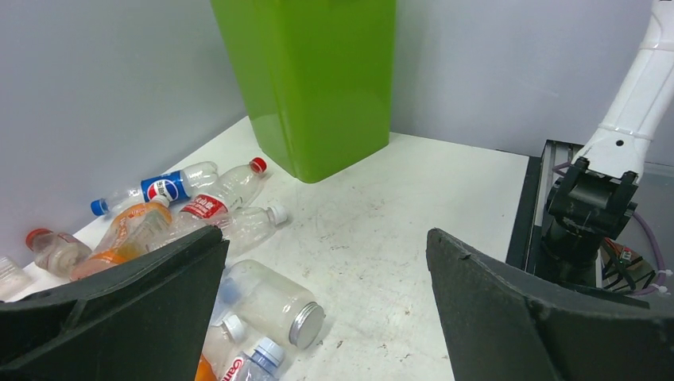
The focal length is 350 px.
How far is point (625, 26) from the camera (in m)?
0.548
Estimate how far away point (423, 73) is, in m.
0.757
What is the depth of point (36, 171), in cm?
56.6
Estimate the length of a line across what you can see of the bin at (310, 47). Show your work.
Actual span ≈ 29.6 cm
Opposite edges: (241, 91), (390, 91)
Apparent span = 390 - 241 = 149 px
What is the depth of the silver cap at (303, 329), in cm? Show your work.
Actual span ≈ 5.1 cm
Opposite edges: (295, 345), (318, 304)
Apparent span = √((318 - 295)² + (345 - 304)²) = 47 px
Depth = focal length · actual span / apparent span = 350 · 5.1 / 47 = 38.0 cm
